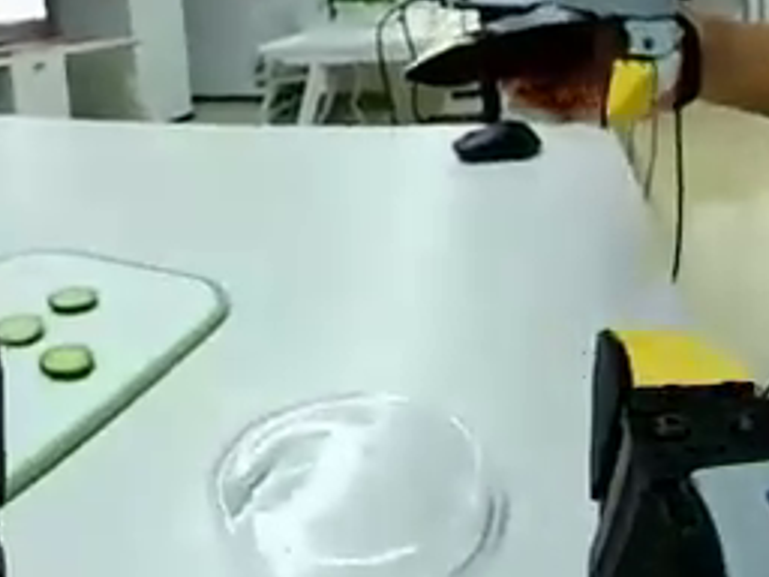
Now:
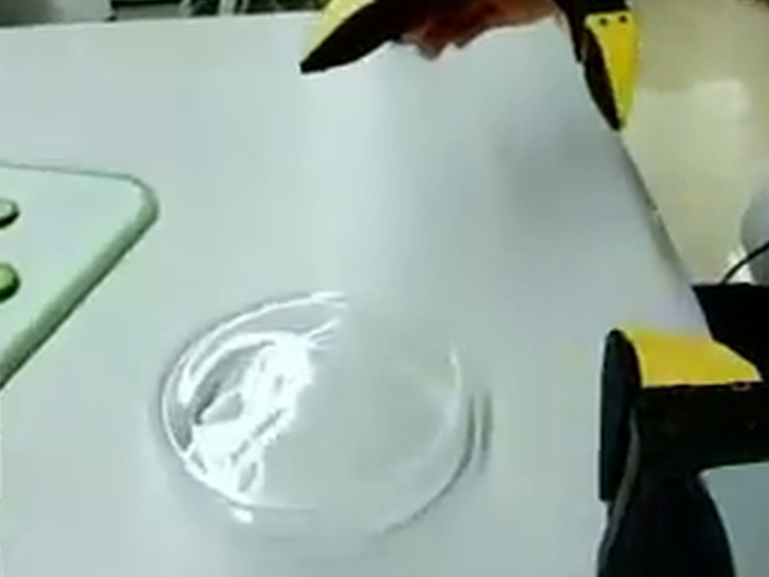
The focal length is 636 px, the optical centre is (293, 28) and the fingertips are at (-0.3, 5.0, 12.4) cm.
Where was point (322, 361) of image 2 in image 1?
[368, 453]
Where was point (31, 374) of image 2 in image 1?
[99, 444]
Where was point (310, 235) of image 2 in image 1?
[373, 342]
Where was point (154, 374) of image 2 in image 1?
[213, 451]
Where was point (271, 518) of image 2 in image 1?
out of view
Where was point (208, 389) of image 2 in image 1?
[262, 468]
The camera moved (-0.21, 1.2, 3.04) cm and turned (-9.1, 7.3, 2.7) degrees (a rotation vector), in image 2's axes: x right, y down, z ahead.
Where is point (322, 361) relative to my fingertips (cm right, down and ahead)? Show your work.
In image 1: (368, 453)
Lens distortion: too large to triangulate
Depth by eye ≈ 21.4 cm
Right of the camera ≈ 1.1 cm
Down from the camera ≈ 12.4 cm
Offset = (right, down, depth) - fingertips = (1.1, 12.4, 21.4) - (-0.3, 5.0, 12.4) = (1.4, 7.4, 9.0) cm
Would closing now pinch that exact spot? no
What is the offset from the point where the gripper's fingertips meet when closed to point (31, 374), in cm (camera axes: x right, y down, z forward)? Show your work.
In image 1: (99, 444)
Lens distortion: too large to triangulate
Depth by eye ≈ 21.2 cm
Right of the camera ≈ -10.5 cm
Down from the camera ≈ 13.8 cm
Offset = (right, down, depth) - fingertips = (-10.5, 13.8, 21.2) - (-0.3, 5.0, 12.4) = (-10.2, 8.8, 8.8) cm
Would closing now pinch that exact spot? no
